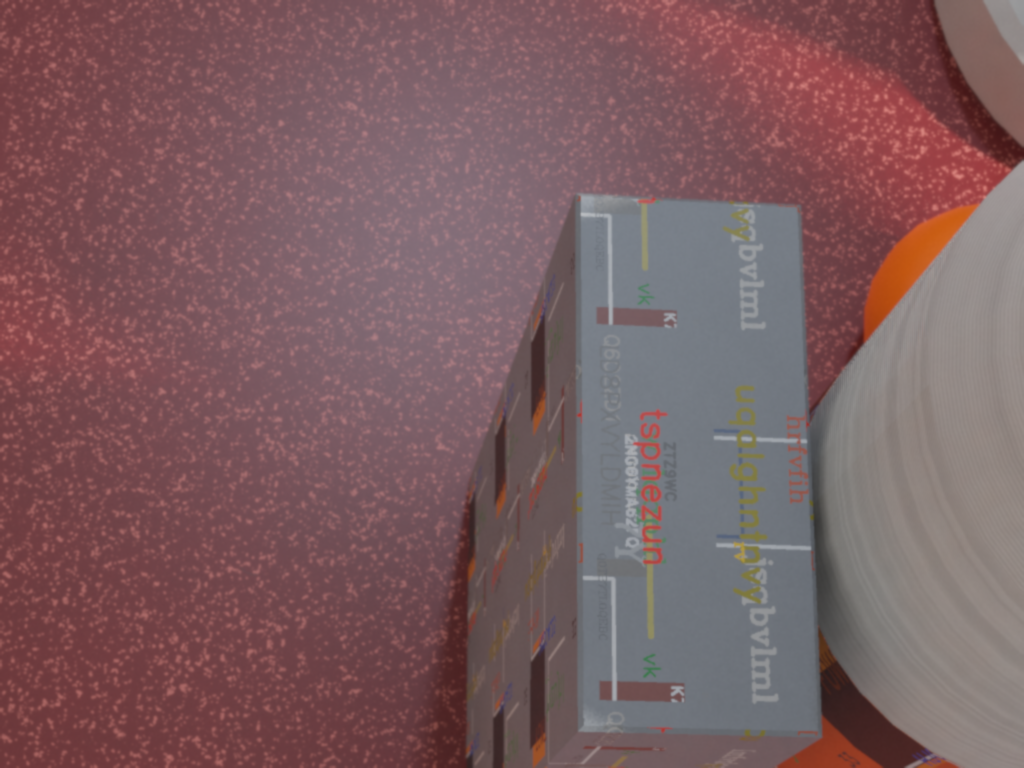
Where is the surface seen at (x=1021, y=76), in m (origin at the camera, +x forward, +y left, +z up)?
(0.547, -0.129, 0.078)

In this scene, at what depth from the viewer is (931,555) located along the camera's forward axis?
0.306m

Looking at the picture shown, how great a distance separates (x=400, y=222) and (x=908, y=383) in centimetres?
25.6

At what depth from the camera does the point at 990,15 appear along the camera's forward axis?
54.7cm

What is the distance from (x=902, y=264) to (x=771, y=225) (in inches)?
6.27

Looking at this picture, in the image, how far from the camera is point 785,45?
0.572 m

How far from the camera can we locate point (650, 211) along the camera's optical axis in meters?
0.358

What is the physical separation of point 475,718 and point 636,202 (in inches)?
6.61

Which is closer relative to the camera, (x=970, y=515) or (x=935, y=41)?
(x=970, y=515)

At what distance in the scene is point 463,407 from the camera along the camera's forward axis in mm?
530

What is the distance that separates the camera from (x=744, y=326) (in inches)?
13.90

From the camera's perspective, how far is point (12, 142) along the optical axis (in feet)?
1.764

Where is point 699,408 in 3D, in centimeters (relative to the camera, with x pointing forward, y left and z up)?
(34.8, -3.0, -0.4)

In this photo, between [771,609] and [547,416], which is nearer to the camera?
[771,609]

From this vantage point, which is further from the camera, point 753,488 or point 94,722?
point 94,722

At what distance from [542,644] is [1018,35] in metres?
0.246

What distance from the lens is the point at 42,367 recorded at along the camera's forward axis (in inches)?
20.49
